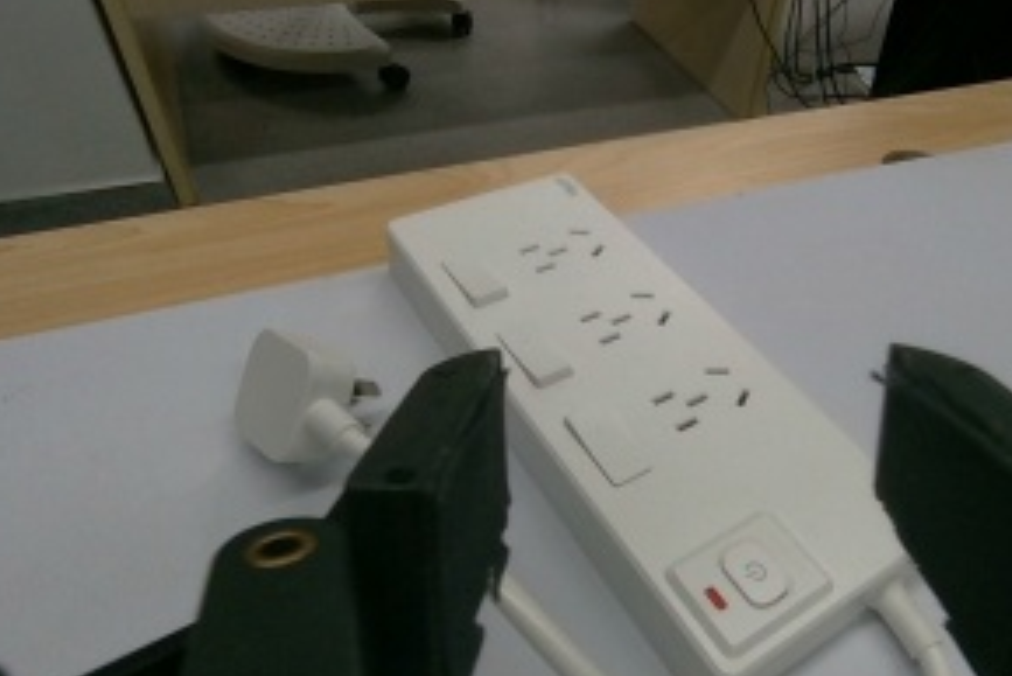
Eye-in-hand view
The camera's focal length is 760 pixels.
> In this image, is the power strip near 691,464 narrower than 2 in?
No
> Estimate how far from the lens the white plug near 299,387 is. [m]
0.225 m
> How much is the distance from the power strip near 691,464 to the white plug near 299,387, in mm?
119 mm
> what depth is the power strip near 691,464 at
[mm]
231 mm
